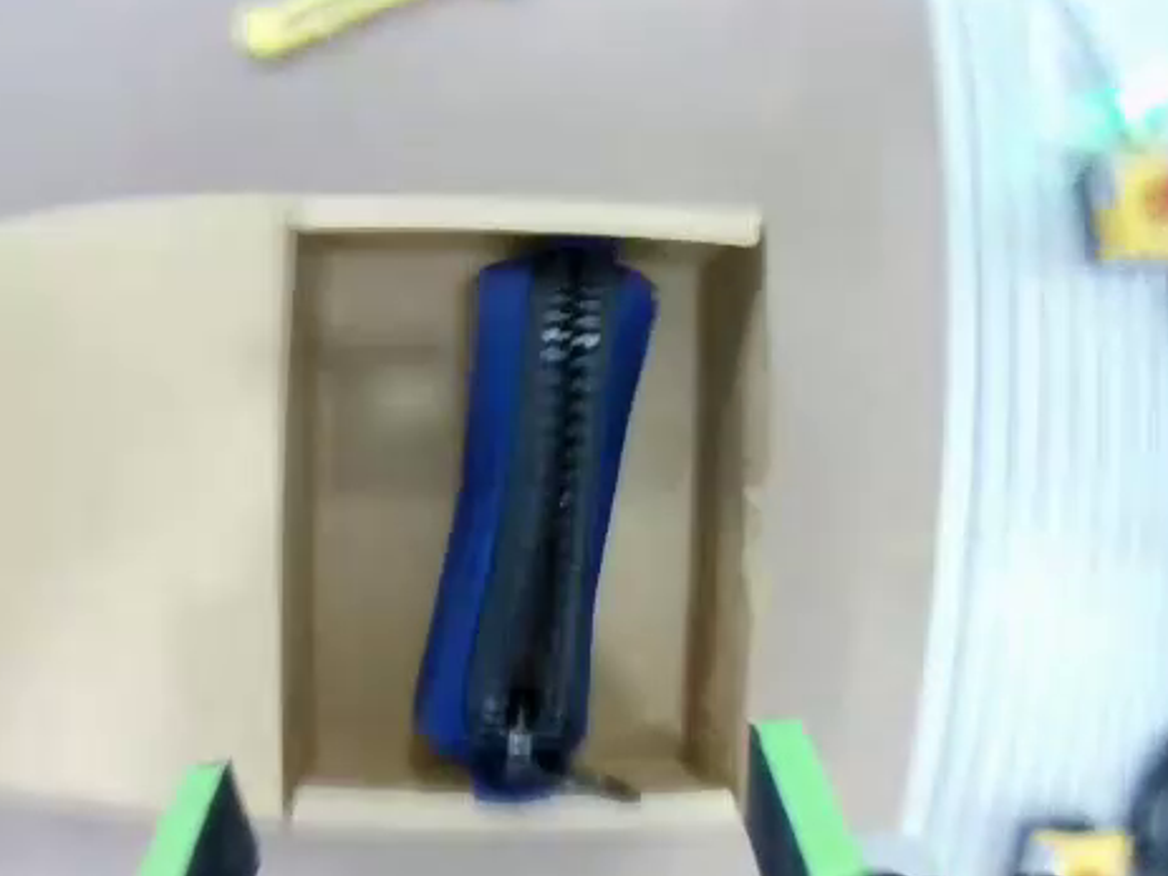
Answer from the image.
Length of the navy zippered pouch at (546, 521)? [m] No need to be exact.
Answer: 0.21 metres.
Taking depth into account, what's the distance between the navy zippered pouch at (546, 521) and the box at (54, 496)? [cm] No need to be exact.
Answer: 19 centimetres.
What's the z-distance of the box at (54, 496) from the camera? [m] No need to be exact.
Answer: 0.33 metres.
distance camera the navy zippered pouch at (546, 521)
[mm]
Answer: 322 millimetres.
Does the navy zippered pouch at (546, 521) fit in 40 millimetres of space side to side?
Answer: No.
